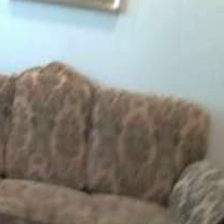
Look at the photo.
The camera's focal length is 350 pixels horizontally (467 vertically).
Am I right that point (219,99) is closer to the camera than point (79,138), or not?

no

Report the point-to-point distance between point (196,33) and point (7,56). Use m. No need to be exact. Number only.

1.4

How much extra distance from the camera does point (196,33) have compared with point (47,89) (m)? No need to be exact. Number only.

0.4

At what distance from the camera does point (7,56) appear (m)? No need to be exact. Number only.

2.6

